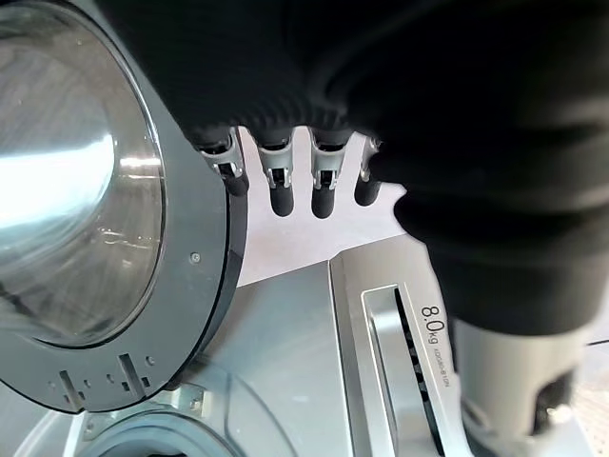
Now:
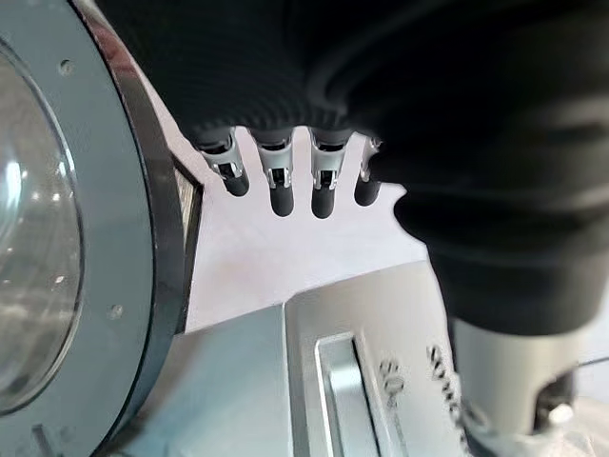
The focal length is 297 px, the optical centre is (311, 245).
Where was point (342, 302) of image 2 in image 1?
[384, 258]
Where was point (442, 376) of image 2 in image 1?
hidden
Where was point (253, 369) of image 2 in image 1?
[304, 316]
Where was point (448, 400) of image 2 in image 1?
hidden
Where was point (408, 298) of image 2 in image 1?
hidden
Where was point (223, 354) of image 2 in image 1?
[275, 303]
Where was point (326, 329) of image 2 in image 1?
[370, 282]
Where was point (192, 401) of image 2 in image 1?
[251, 341]
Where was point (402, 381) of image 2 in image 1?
[442, 321]
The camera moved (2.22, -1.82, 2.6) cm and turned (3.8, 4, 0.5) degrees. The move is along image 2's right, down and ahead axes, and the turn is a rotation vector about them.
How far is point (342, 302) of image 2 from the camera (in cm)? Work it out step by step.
In image 1: (384, 258)
Lens distortion: small
With the camera's turn undone = (384, 258) rotated by (-3.8, -4, -0.5) degrees = (363, 277)
Shift in y = 277 - 302 = -25 px
Pixels from centre = 277 - 245 = 32 px
Depth = (focal length * move down - pixels from centre * move ahead) / shift = (297 * (-1.82) - 32 * 2.6) / (-25) = (-540.54 - 83.2) / (-25) = -623.74 / (-25) = 24.9 cm
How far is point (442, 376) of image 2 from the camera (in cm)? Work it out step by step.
In image 1: hidden, so can't triangulate
Depth: about 20.8 cm
